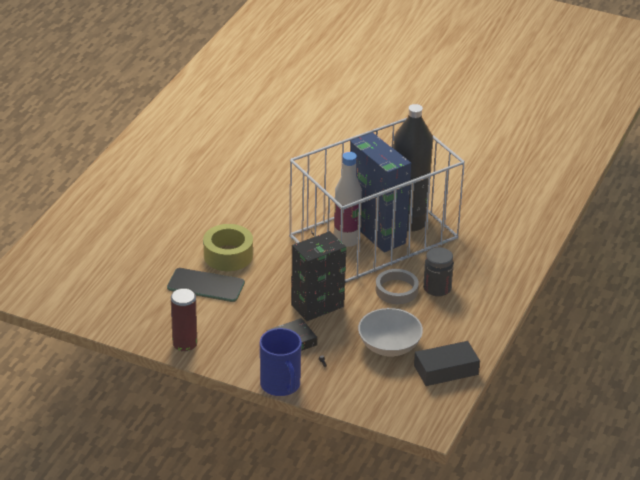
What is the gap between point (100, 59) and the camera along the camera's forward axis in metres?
5.81

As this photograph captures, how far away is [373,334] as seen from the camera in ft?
12.52

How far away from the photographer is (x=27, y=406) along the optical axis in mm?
4514

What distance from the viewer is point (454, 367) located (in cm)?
369.6

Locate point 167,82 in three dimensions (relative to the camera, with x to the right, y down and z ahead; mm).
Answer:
(-485, -501, 5706)

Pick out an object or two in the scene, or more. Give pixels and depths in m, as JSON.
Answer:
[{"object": "can", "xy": [184, 320], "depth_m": 3.718}, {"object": "mug", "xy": [280, 362], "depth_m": 3.615}]

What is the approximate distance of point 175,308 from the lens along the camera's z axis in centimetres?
370.4

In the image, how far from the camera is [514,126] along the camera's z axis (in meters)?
4.46

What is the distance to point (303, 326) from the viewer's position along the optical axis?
12.495 feet

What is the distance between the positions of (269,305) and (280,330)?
0.771ft

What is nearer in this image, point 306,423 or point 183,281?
point 183,281

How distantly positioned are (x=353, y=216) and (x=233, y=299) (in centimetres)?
34.1

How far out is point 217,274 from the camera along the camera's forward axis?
13.018ft

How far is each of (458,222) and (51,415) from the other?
1175 millimetres

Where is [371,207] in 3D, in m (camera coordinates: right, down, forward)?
(0.116, -0.073, 4.029)

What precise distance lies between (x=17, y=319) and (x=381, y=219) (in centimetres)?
83.2

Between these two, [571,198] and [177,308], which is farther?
[571,198]

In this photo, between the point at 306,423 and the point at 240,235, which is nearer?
the point at 240,235
